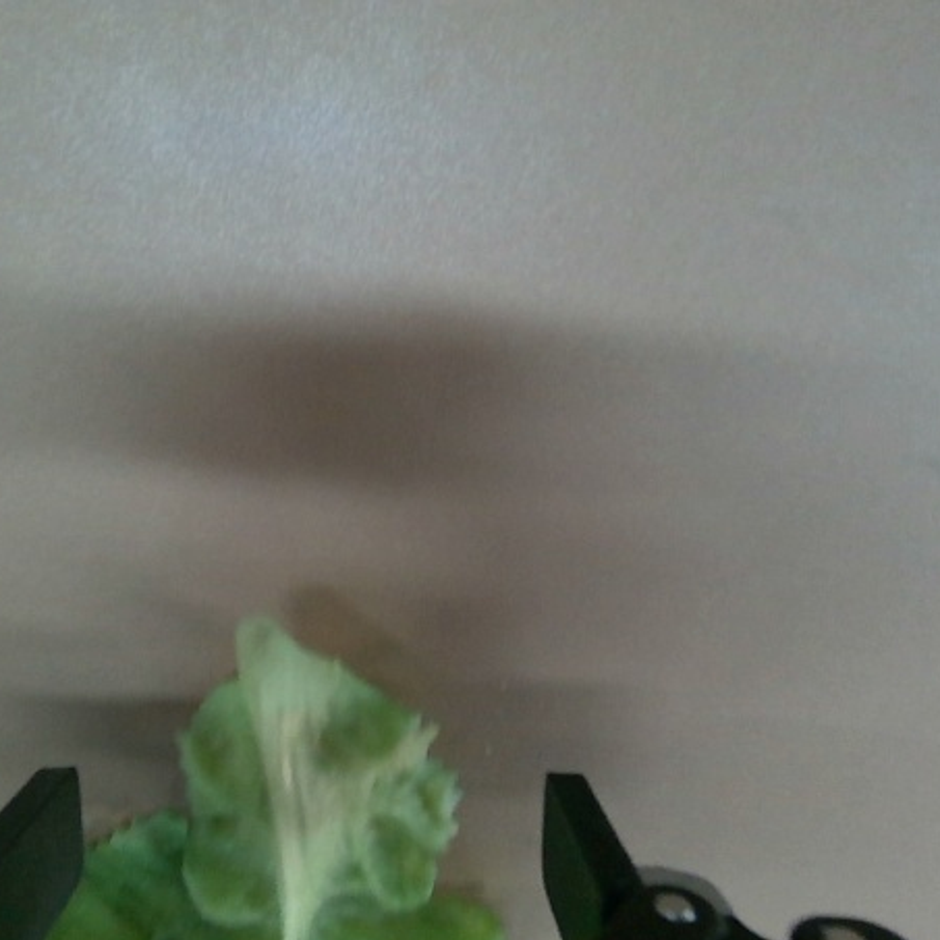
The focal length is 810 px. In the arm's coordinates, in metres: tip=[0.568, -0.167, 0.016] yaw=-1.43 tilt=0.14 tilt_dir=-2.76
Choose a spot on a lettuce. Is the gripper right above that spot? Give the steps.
Lettuce: at (291, 887)
Spot straight below the gripper: (319, 793)
Offset right in the picture ≈ -0.006 m
Offset up in the picture ≈ -0.020 m
Picture right, in the arm's axes = (cos(yaw), sin(yaw)) = (cos(-1.43), sin(-1.43)) = (0.140, -0.990)
Picture up, in the arm's axes = (-sin(yaw), cos(yaw)) = (0.990, 0.140)
Move = offset right · picture right + offset up · picture up = -0.006 · (0.140, -0.990) + (-0.020) · (0.990, 0.140) = (-0.021, 0.003) m
Goal = tip + move = (0.568, -0.167) + (-0.021, 0.003) = (0.547, -0.164) m
Length of the move = √((-0.021)² + 0.003²) = 0.021 m
Lined up (within 0.02 m)? 0.021 ≥ 0.02, so no
